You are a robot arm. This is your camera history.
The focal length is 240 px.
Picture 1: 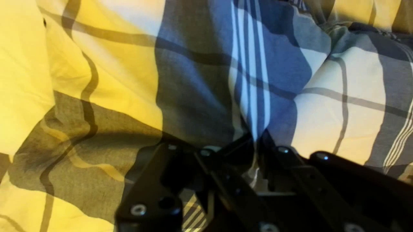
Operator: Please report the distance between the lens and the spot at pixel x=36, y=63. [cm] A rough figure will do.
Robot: Its depth is about 31 cm.
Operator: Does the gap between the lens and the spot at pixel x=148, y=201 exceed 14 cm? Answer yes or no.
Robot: no
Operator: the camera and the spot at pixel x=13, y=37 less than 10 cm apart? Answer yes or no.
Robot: no
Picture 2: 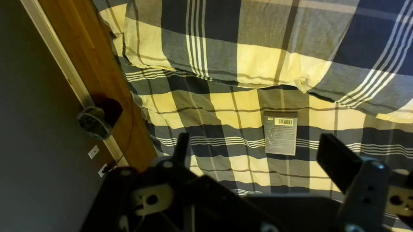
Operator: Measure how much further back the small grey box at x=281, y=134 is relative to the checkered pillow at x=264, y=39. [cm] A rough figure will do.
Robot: The small grey box at x=281, y=134 is 43 cm farther back.
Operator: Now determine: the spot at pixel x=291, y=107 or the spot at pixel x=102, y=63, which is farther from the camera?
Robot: The spot at pixel x=102, y=63 is the farther one.
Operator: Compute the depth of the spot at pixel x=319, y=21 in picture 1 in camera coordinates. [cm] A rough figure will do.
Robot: The depth is 42 cm.
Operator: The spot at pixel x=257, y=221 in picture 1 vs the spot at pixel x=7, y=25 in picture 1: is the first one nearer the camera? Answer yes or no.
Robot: yes
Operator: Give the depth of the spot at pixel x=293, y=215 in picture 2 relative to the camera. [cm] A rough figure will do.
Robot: Roughly 8 cm from the viewpoint.
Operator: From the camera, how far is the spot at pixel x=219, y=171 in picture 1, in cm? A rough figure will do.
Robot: Maybe 10 cm.
